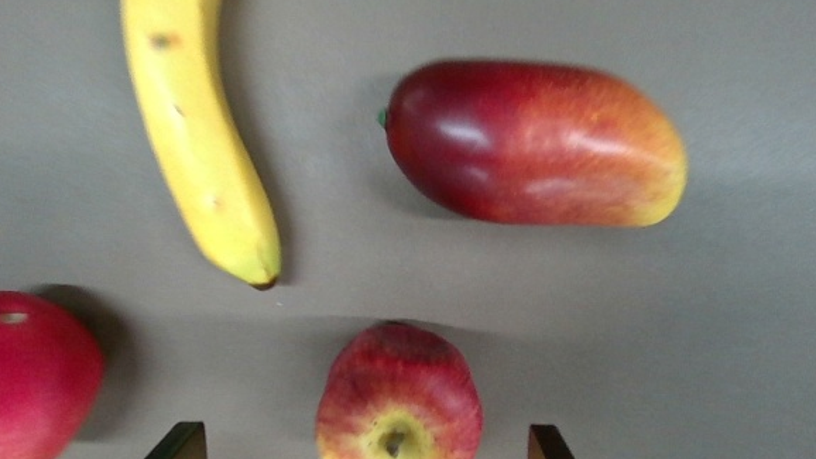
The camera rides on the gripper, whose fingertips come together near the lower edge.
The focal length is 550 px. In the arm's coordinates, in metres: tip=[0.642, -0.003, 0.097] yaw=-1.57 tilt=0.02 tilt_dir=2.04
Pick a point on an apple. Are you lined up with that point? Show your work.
Apple: at (398, 414)
Where the gripper would land: (375, 403)
Error right in the image: about 0.009 m
Error up in the image: about -0.004 m
Image right, in the arm's axes = (cos(yaw), sin(yaw)) = (cos(-1.57), sin(-1.57)) = (0.001, -1.000)
Image up, in the arm's axes = (-sin(yaw), cos(yaw)) = (1.000, 0.001)
Move = error right * image right + error up * image up = 0.009 * (0.001, -1.000) + (-0.004) * (1.000, 0.001) = (-0.004, -0.009) m
Goal = tip + move = (0.642, -0.003) + (-0.004, -0.009) = (0.638, -0.012) m
Distance to move = sqrt((-0.004)^2 + (-0.009)^2) = 0.010 m
Lined up (within 0.02 m)? 0.010 < 0.02, so yes
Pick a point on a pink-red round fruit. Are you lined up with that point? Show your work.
Pink-red round fruit: at (9, 390)
Where the gripper would land: (375, 403)
Error right in the image: about -0.141 m
Error up in the image: about 0.005 m
Image right, in the arm's axes = (cos(yaw), sin(yaw)) = (cos(-1.57), sin(-1.57)) = (0.001, -1.000)
Image up, in the arm's axes = (-sin(yaw), cos(yaw)) = (1.000, 0.001)
Move = error right * image right + error up * image up = -0.141 * (0.001, -1.000) + 0.005 * (1.000, 0.001) = (0.005, 0.141) m
Goal = tip + move = (0.642, -0.003) + (0.005, 0.141) = (0.647, 0.138) m
Distance to move = sqrt(0.005^2 + 0.141^2) = 0.141 m
Lined up (within 0.02 m)? 0.141 >= 0.02, so no
